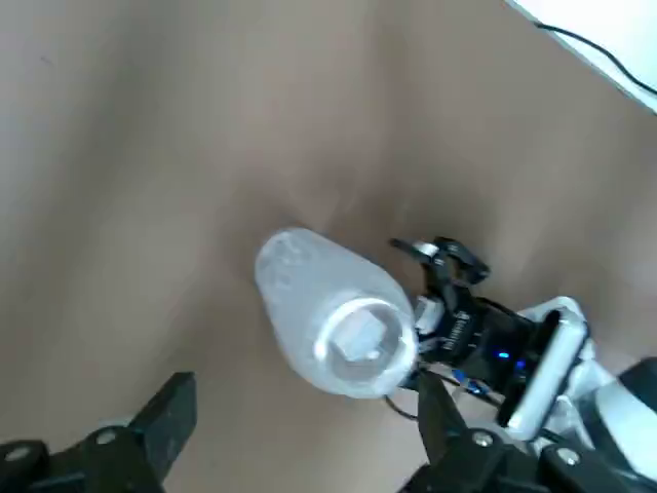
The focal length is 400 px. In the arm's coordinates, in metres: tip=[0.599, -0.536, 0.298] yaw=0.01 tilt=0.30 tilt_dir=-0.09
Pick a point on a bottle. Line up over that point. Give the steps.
Bottle: at (341, 315)
Spot straight below the gripper: (247, 258)
Error right in the image ≈ 0.035 m
Error up in the image ≈ 0.002 m
Image right, in the arm's axes = (cos(yaw), sin(yaw)) = (cos(0.01), sin(0.01)) = (1.000, 0.010)
Image up, in the arm's axes = (-sin(yaw), cos(yaw)) = (-0.010, 1.000)
Move = error right × image right + error up × image up = 0.035 × (1.000, 0.010) + 0.002 × (-0.010, 1.000) = (0.035, 0.002) m
New position = tip + move = (0.599, -0.536) + (0.035, 0.002) = (0.634, -0.534) m
Distance to move = √(0.035² + 0.002²) = 0.035 m
Lined up before moving (within 0.02 m)? 0.035 ≥ 0.02, so no
